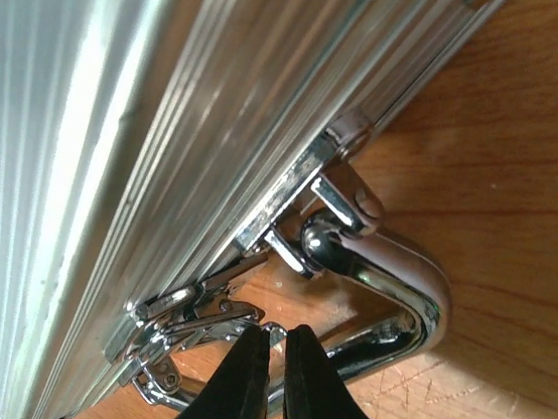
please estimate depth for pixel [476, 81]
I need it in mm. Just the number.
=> 69
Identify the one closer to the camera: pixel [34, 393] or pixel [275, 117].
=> pixel [275, 117]
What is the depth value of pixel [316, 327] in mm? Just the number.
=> 111
